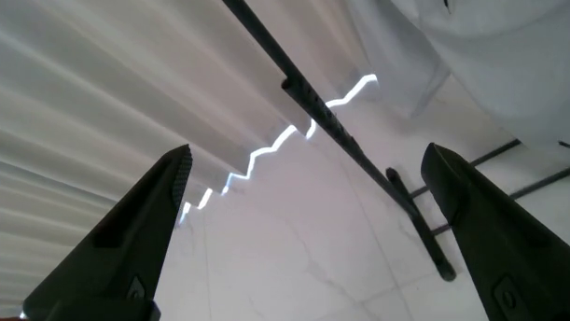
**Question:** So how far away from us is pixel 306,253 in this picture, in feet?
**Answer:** 3.8

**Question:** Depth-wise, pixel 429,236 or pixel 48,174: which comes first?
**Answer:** pixel 429,236

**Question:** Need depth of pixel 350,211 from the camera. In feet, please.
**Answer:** 3.8

